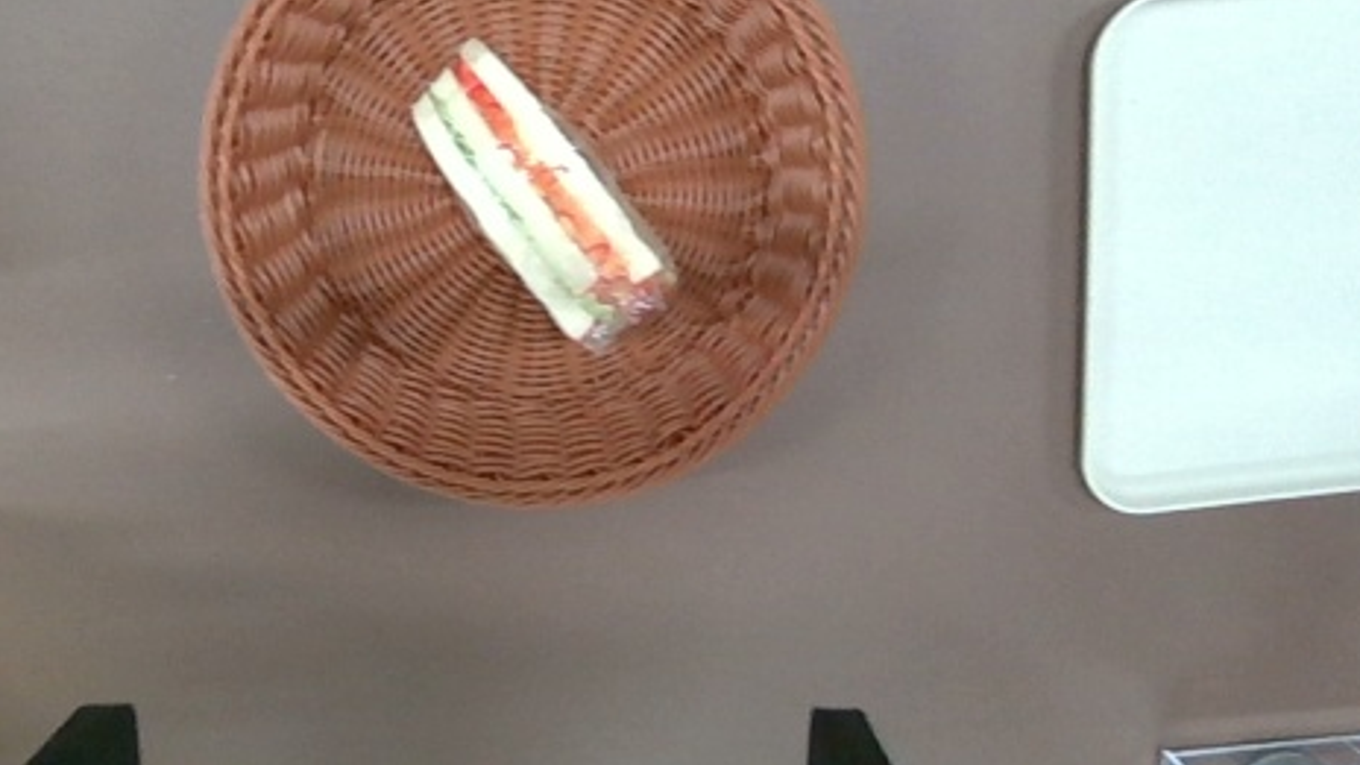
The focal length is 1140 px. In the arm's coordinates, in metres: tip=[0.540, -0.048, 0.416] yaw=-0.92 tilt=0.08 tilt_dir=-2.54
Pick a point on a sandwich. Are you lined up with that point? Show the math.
Sandwich: pixel (540, 197)
Where the gripper would land: (540, 262)
Offset right in the image ≈ 0.004 m
Offset up in the image ≈ 0.043 m
Image right, in the arm's axes = (cos(yaw), sin(yaw)) = (cos(-0.92), sin(-0.92)) = (0.606, -0.796)
Image up, in the arm's axes = (-sin(yaw), cos(yaw)) = (0.796, 0.606)
Move = offset right · image right + offset up · image up = 0.004 · (0.606, -0.796) + 0.043 · (0.796, 0.606) = (0.037, 0.023) m
Goal = tip + move = (0.540, -0.048) + (0.037, 0.023) = (0.577, -0.025) m
Length of the move = √(0.037² + 0.023²) = 0.044 m
Lined up (within 0.02 m)? 0.044 ≥ 0.02, so no
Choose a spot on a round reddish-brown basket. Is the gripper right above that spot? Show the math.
Round reddish-brown basket: pixel (326, 291)
Where the gripper would land: (540, 262)
Offset right in the image ≈ -0.103 m
Offset up in the image ≈ -0.010 m
Image right, in the arm's axes = (cos(yaw), sin(yaw)) = (cos(-0.92), sin(-0.92)) = (0.606, -0.796)
Image up, in the arm's axes = (-sin(yaw), cos(yaw)) = (0.796, 0.606)
Move = offset right · image right + offset up · image up = -0.103 · (0.606, -0.796) + (-0.010) · (0.796, 0.606) = (-0.070, 0.076) m
Goal = tip + move = (0.540, -0.048) + (-0.070, 0.076) = (0.470, 0.028) m
Length of the move = √((-0.070)² + 0.076²) = 0.103 m
Lined up (within 0.02 m)? 0.103 ≥ 0.02, so no
